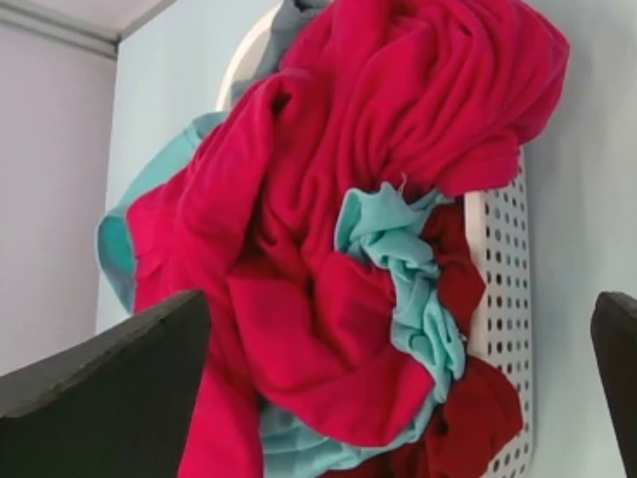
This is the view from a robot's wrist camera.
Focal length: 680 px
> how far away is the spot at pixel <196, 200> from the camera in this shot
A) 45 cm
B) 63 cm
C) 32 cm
C) 32 cm
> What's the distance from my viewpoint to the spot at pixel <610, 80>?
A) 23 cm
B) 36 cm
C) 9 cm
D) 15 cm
B) 36 cm
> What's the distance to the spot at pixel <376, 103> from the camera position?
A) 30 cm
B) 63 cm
A) 30 cm
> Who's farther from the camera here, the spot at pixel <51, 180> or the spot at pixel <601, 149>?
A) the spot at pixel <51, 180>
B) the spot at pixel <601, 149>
A) the spot at pixel <51, 180>
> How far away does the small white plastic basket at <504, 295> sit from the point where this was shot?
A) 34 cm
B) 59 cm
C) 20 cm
A) 34 cm
